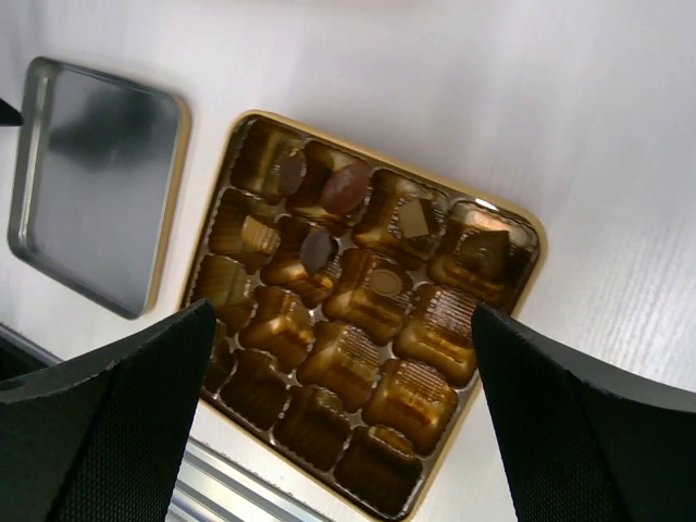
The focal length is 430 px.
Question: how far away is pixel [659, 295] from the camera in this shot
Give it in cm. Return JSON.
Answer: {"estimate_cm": 21.4}

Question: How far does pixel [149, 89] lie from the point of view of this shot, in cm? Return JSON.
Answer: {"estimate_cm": 33.1}

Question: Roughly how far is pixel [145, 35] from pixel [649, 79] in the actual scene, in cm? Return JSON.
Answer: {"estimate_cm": 34.2}

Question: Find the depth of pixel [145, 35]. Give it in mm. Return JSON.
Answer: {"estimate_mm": 329}

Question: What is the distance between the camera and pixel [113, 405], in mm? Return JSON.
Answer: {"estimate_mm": 86}

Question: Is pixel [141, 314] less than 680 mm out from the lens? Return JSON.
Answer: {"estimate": true}

